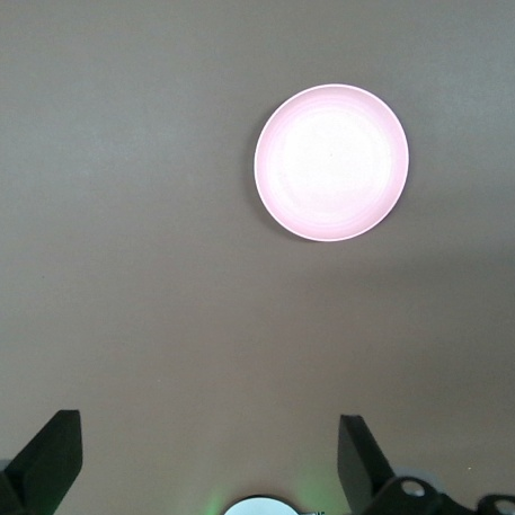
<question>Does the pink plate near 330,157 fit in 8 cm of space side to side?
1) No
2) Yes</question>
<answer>1)</answer>
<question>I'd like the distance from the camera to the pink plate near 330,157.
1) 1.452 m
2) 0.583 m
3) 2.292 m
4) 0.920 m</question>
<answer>2)</answer>
